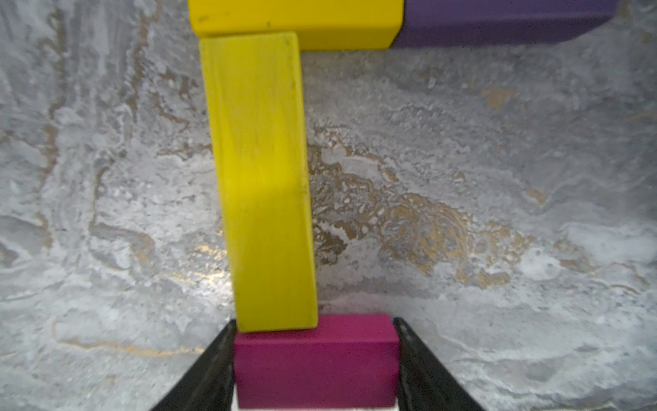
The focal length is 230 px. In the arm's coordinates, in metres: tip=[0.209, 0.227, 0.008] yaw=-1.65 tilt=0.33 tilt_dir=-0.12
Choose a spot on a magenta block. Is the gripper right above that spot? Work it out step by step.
Magenta block: at (315, 358)
Spot straight below the gripper: (319, 332)
Gap right in the picture: about -0.002 m
Gap up in the picture: about 0.000 m
Picture right, in the arm's axes = (cos(yaw), sin(yaw)) = (cos(-1.65), sin(-1.65)) = (-0.079, -0.997)
Picture up, in the arm's axes = (-sin(yaw), cos(yaw)) = (0.997, -0.079)
Move = gap right * picture right + gap up * picture up = -0.002 * (-0.079, -0.997) + 0.000 * (0.997, -0.079) = (0.000, 0.002) m
New position = tip + move = (0.209, 0.227) + (0.000, 0.002) = (0.209, 0.229) m
Distance to move = sqrt(0.000^2 + 0.002^2) = 0.002 m
Lined up (within 0.02 m)? 0.002 < 0.02, so yes
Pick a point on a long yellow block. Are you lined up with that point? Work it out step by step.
Long yellow block: at (262, 178)
Spot straight below the gripper: (319, 332)
Gap right in the picture: about -0.019 m
Gap up in the picture: about 0.060 m
Picture right, in the arm's axes = (cos(yaw), sin(yaw)) = (cos(-1.65), sin(-1.65)) = (-0.079, -0.997)
Picture up, in the arm's axes = (-sin(yaw), cos(yaw)) = (0.997, -0.079)
Move = gap right * picture right + gap up * picture up = -0.019 * (-0.079, -0.997) + 0.060 * (0.997, -0.079) = (0.061, 0.014) m
New position = tip + move = (0.209, 0.227) + (0.061, 0.014) = (0.270, 0.241) m
Distance to move = sqrt(0.061^2 + 0.014^2) = 0.063 m
Lined up (within 0.02 m)? 0.063 >= 0.02, so no
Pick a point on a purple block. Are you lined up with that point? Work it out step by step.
Purple block: at (498, 21)
Spot straight below the gripper: (319, 332)
Gap right in the picture: about 0.051 m
Gap up in the picture: about 0.102 m
Picture right, in the arm's axes = (cos(yaw), sin(yaw)) = (cos(-1.65), sin(-1.65)) = (-0.079, -0.997)
Picture up, in the arm's axes = (-sin(yaw), cos(yaw)) = (0.997, -0.079)
Move = gap right * picture right + gap up * picture up = 0.051 * (-0.079, -0.997) + 0.102 * (0.997, -0.079) = (0.098, -0.059) m
New position = tip + move = (0.209, 0.227) + (0.098, -0.059) = (0.307, 0.168) m
Distance to move = sqrt(0.098^2 + (-0.059)^2) = 0.114 m
Lined up (within 0.02 m)? 0.114 >= 0.02, so no
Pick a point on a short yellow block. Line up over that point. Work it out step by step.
Short yellow block: at (295, 21)
Spot straight below the gripper: (319, 332)
Gap right in the picture: about -0.008 m
Gap up in the picture: about 0.102 m
Picture right, in the arm's axes = (cos(yaw), sin(yaw)) = (cos(-1.65), sin(-1.65)) = (-0.079, -0.997)
Picture up, in the arm's axes = (-sin(yaw), cos(yaw)) = (0.997, -0.079)
Move = gap right * picture right + gap up * picture up = -0.008 * (-0.079, -0.997) + 0.102 * (0.997, -0.079) = (0.102, 0.000) m
New position = tip + move = (0.209, 0.227) + (0.102, 0.000) = (0.311, 0.227) m
Distance to move = sqrt(0.102^2 + 0.000^2) = 0.102 m
Lined up already (within 0.02 m)? 0.102 >= 0.02, so no
